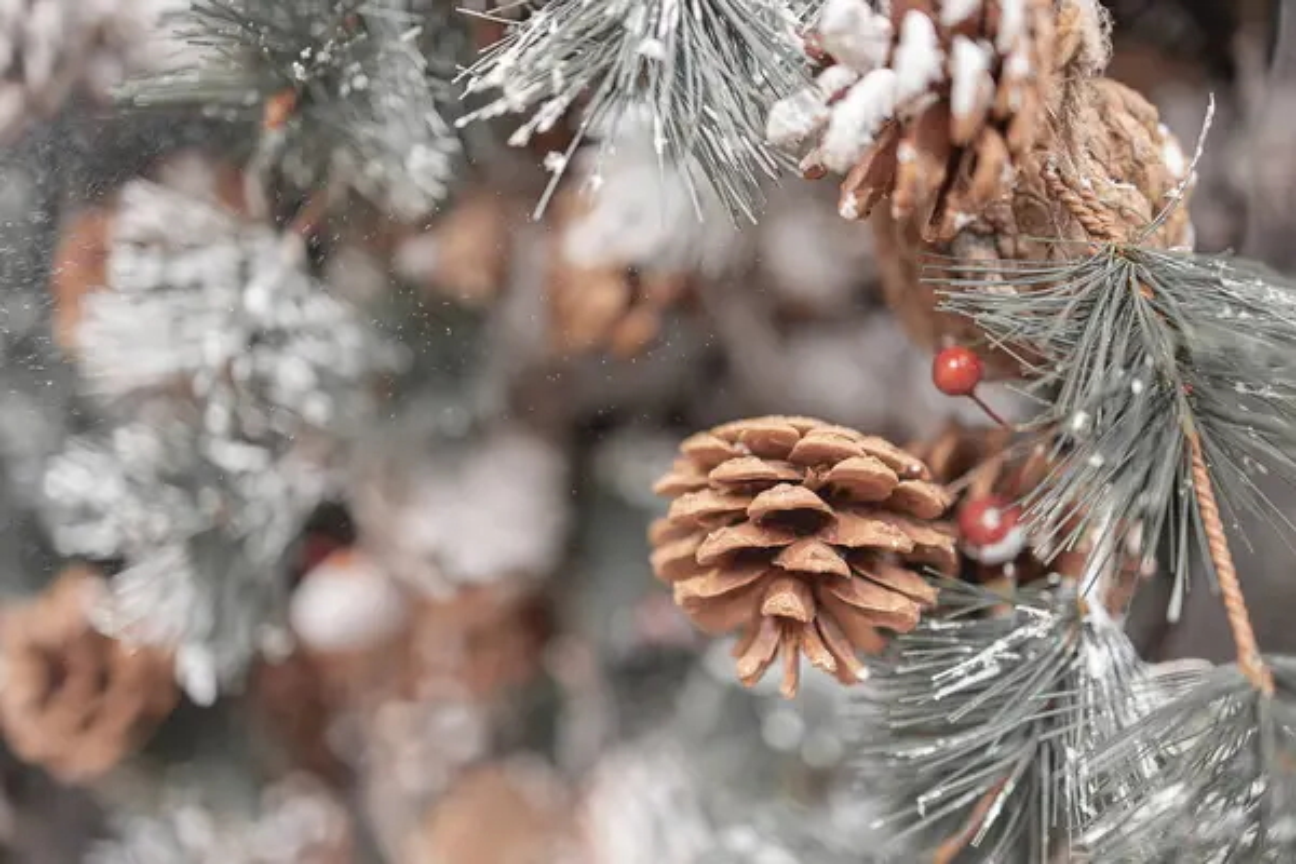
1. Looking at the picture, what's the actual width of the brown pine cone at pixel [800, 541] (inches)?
2.4
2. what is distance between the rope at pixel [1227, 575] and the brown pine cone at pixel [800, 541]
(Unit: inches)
3.2
